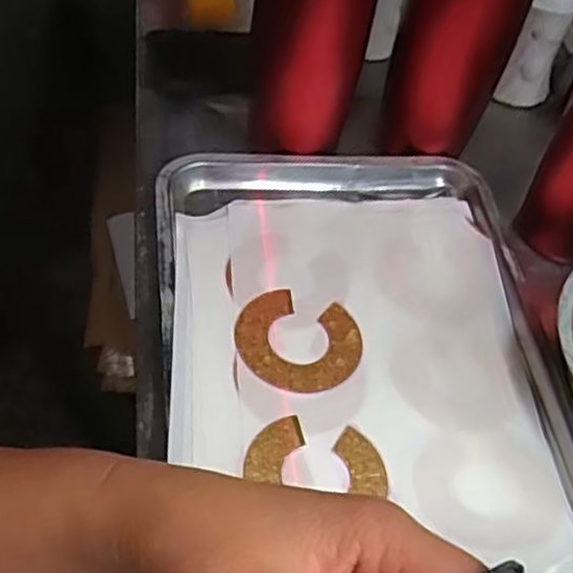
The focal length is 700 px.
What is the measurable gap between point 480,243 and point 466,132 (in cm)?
11.3

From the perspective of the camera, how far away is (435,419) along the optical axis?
1.487 ft

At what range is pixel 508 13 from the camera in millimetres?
544

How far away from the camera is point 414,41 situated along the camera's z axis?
564 millimetres

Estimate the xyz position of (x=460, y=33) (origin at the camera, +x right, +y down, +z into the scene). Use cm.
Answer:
(12.1, -17.2, 54.9)

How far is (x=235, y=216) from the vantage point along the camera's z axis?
544mm

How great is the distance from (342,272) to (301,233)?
0.156 ft

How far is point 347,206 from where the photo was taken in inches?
22.40

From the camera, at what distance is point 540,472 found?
16.98 inches

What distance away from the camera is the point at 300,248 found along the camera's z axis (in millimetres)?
531

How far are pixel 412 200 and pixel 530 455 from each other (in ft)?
0.737

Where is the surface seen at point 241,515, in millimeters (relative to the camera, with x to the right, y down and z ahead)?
(-14, 69, 202)

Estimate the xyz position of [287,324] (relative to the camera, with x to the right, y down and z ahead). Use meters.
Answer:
(-0.001, 0.029, 0.482)

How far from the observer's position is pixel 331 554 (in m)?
0.195

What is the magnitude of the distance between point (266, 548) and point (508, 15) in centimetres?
46.5

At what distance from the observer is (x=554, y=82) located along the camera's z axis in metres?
0.701
